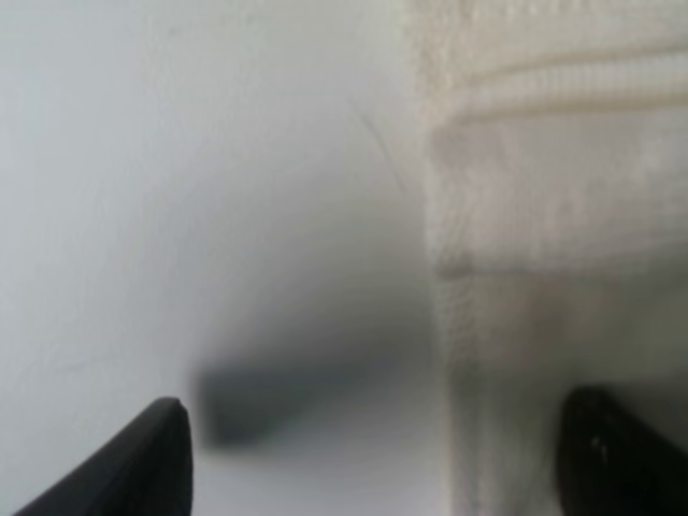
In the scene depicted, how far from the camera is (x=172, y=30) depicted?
0.097 metres

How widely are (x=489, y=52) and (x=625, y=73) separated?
1.9 centimetres

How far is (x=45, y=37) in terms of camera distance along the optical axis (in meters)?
0.099

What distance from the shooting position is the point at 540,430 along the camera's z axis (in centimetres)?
11.0

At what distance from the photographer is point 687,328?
103mm

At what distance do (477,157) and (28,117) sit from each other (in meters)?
0.070

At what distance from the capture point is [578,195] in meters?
0.098

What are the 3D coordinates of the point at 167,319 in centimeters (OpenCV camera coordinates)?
(-3.0, 1.1, 11.2)

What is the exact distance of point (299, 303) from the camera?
0.108 m

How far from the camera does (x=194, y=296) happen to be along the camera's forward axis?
0.110 meters

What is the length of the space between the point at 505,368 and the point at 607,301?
0.063ft

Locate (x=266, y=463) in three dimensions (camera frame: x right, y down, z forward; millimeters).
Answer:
(-14, 38, 120)

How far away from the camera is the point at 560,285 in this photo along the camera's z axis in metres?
0.103

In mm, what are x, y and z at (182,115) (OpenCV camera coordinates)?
(-25, -21, 101)

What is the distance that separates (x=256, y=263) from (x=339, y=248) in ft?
0.046

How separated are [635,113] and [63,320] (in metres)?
0.098

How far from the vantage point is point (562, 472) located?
4.24 inches

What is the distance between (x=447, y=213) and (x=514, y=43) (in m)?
0.026
